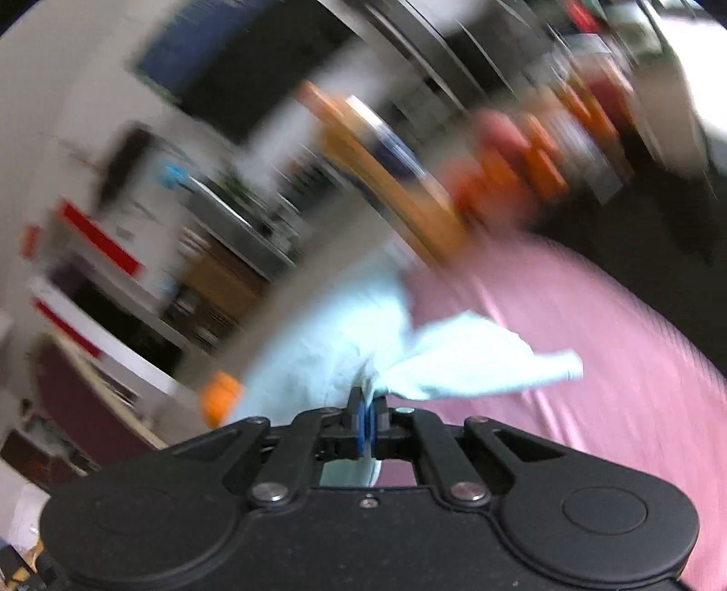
The z-distance from the camera to the surface at (218, 195) is 2.12 m.
The surface at (262, 333) appears at a camera distance of 2.13 m.
When the surface at (535, 405) and the surface at (492, 435) are compared by distance to the camera, the closer is the surface at (492, 435).
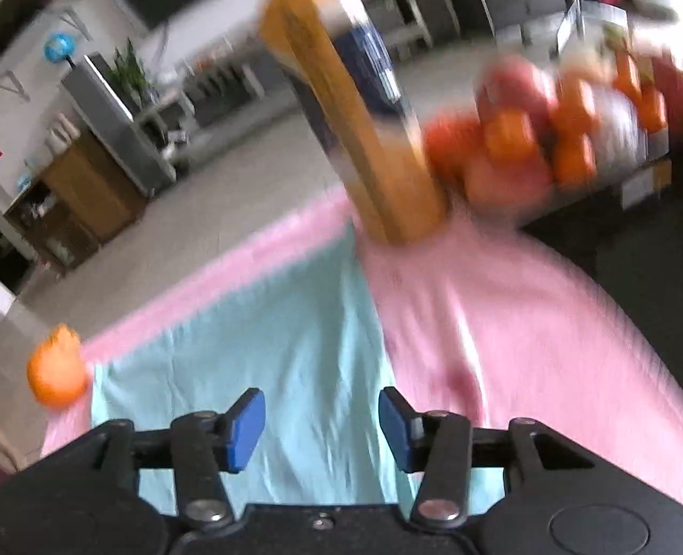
The z-distance from the camera to the surface at (106, 264) is 1.89 m.
The surface at (54, 295) appears at a camera distance of 2.11 m.
When the surface at (203, 235) and the surface at (396, 364) are compared by distance to the camera, the closer is the surface at (396, 364).
